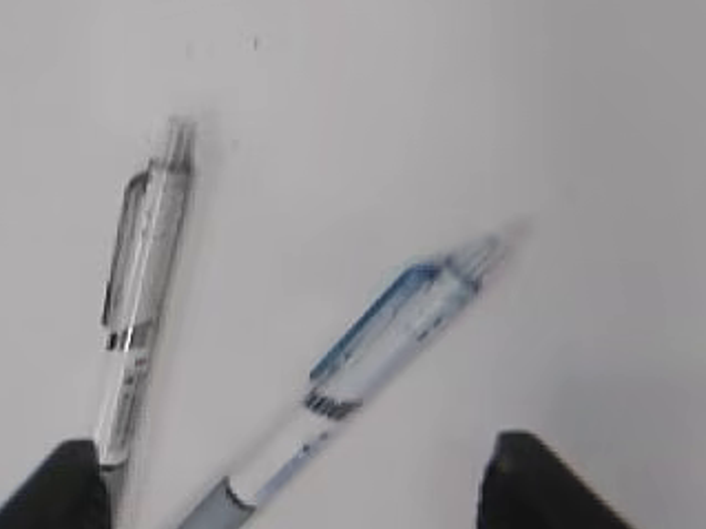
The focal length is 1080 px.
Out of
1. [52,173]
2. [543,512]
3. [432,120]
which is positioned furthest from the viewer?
[52,173]

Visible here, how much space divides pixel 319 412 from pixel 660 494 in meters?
0.084

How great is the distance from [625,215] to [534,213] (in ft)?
0.067

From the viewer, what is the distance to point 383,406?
276 mm

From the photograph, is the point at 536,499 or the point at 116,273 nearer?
the point at 536,499

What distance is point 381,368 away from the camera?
271mm

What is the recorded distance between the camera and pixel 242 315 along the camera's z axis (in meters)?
0.279

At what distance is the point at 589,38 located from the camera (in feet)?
0.822

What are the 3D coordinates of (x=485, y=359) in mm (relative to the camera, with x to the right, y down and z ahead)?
(32, 23, 268)

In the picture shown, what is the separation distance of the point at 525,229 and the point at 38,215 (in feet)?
0.417

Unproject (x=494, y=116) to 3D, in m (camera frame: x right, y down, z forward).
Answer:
(0.033, -0.035, 0.257)

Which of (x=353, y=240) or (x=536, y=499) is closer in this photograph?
(x=536, y=499)

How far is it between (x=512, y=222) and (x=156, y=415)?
0.352 feet

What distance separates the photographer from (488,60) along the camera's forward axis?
25.6cm

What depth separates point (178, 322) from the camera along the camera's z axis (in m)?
0.283

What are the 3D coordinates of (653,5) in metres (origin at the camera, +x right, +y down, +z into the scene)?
(0.067, -0.058, 0.247)

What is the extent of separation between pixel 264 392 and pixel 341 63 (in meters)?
0.087

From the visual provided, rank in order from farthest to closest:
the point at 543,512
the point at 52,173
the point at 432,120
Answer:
the point at 52,173, the point at 432,120, the point at 543,512

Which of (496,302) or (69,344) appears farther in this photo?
(69,344)

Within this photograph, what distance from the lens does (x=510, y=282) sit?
0.264 metres

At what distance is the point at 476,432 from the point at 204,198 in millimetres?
90

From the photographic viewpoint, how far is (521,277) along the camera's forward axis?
0.263m

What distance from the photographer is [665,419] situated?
0.262 m
